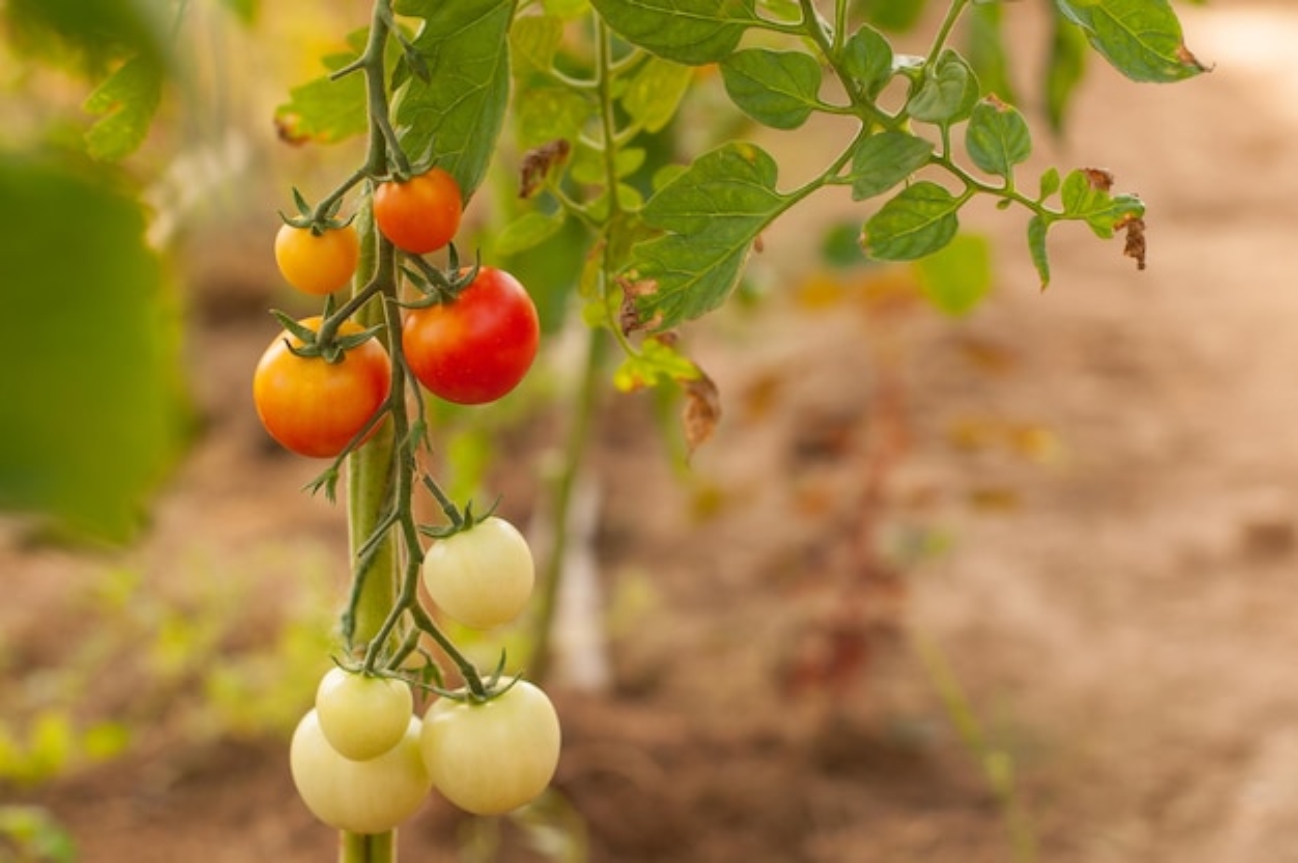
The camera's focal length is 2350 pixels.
Checking: how far is the green tomato at pixel (492, 749) from my camera right now in cm? No need to be exact.
59 cm
Tell me if the pale green tomato at pixel (357, 781) would slide into a 6 cm opening without touching the sides. True or false?
True
how wide would u say the green tomato at pixel (492, 749) is
Measure in cm. No need to be exact.
3 cm
